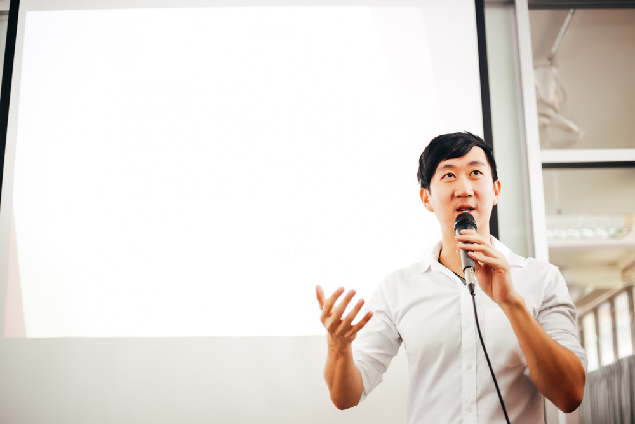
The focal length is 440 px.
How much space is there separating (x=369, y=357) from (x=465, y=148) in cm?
70

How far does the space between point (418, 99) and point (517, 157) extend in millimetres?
589

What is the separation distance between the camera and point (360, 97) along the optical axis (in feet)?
6.99

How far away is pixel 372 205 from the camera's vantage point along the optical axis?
80.1 inches

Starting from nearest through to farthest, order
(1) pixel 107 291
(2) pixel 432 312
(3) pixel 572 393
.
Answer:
(3) pixel 572 393 < (2) pixel 432 312 < (1) pixel 107 291

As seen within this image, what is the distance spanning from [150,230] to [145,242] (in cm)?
6

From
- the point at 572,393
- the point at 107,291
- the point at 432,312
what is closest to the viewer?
the point at 572,393

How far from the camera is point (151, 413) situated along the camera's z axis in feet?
6.23

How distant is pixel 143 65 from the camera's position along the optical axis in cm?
216

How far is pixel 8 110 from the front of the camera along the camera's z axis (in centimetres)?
215

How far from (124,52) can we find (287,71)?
81 cm

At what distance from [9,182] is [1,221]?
0.60ft

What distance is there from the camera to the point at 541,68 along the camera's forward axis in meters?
2.33

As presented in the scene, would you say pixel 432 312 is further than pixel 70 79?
No

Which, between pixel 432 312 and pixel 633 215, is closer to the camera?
pixel 432 312

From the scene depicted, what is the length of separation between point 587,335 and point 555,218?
1.86ft

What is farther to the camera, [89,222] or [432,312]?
[89,222]

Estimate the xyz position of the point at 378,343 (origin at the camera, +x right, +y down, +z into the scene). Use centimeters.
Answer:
(19, 41, 139)

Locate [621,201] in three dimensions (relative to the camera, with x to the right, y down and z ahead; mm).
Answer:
(1531, -54, 2232)

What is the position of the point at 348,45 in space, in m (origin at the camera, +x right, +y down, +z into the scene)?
(0.15, -0.82, 2.18)

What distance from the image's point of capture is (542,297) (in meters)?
1.25

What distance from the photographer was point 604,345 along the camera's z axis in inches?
82.0

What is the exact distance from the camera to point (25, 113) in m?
2.14
